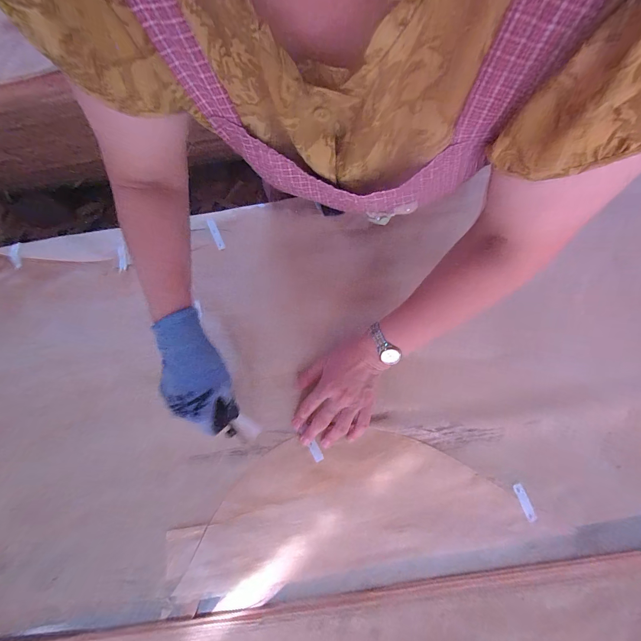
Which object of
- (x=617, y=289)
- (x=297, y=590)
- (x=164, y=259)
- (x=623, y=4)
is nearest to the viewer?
(x=623, y=4)

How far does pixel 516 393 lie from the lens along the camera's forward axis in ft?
1.554

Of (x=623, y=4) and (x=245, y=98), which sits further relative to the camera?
(x=245, y=98)

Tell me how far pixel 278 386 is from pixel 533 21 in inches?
16.90

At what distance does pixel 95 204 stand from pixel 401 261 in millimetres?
1415

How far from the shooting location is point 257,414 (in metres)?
0.447

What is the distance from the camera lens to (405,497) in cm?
42.9

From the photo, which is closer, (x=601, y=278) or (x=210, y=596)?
(x=210, y=596)

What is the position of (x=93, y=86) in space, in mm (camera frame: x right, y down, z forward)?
(-171, -176, 215)

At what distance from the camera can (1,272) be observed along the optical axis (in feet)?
1.693

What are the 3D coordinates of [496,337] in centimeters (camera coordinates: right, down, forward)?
(27.5, 2.5, 49.4)

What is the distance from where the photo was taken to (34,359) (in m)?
0.480

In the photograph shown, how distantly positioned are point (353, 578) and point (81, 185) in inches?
61.14

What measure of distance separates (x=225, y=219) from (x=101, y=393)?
0.349 meters

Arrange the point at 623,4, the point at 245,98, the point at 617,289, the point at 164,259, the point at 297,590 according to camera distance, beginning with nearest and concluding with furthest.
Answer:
the point at 623,4, the point at 245,98, the point at 164,259, the point at 297,590, the point at 617,289

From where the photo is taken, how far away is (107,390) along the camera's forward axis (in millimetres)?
445

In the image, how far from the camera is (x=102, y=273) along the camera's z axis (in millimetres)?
516

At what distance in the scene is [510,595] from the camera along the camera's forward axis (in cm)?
41.0

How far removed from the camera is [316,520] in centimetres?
42.3

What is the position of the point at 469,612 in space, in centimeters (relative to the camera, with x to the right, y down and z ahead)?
(18.4, 36.4, 40.4)

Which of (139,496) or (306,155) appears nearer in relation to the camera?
(306,155)

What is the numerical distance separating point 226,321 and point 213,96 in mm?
325

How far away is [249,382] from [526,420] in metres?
0.408
